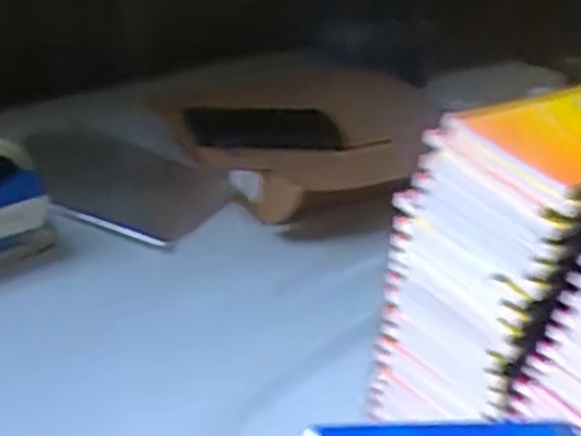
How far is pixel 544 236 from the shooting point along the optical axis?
0.38 meters

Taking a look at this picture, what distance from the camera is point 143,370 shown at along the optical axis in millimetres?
666

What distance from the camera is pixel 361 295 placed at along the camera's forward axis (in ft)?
2.35

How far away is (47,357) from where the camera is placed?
64.9 cm

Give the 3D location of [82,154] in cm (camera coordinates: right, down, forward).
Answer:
(-25.8, -7.9, 94.9)

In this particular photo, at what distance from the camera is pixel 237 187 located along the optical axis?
0.83 meters

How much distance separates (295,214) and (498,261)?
16.60 inches

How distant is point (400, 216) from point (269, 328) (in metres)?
0.28

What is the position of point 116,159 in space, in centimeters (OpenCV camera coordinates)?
(-21.0, -7.1, 92.5)

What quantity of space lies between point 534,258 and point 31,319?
0.45 metres

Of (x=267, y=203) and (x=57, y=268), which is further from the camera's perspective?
(x=267, y=203)

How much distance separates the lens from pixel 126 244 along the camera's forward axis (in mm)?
762

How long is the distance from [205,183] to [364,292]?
250 millimetres

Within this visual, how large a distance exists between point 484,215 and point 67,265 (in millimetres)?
448

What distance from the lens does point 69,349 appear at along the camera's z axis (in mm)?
659

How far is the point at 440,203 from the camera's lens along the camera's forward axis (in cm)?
43.1

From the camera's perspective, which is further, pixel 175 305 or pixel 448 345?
pixel 175 305

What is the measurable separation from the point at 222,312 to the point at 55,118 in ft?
1.28

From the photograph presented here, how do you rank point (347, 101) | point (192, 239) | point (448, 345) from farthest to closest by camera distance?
point (347, 101)
point (192, 239)
point (448, 345)

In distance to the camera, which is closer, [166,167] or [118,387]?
[118,387]

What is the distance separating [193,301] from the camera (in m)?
0.74

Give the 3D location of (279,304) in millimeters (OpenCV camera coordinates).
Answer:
(-11, 82, 729)

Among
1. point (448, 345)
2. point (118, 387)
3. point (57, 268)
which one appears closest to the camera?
point (448, 345)
